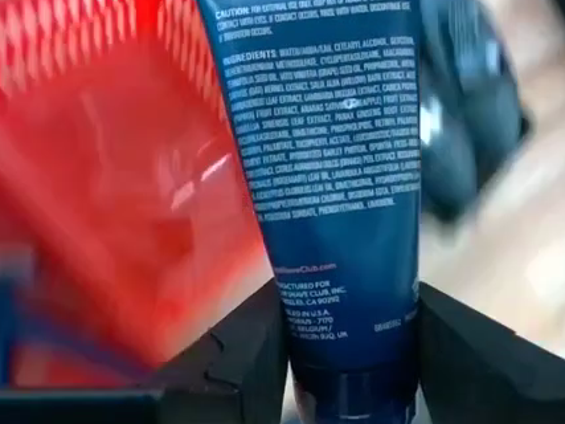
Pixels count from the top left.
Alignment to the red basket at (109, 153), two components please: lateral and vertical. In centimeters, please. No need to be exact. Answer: left 12, then up 1
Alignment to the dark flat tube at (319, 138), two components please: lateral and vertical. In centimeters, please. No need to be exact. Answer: left 1, then up 4
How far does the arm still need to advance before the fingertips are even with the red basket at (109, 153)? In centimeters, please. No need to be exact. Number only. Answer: 13
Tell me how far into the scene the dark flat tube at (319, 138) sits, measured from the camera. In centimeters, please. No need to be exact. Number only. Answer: 8
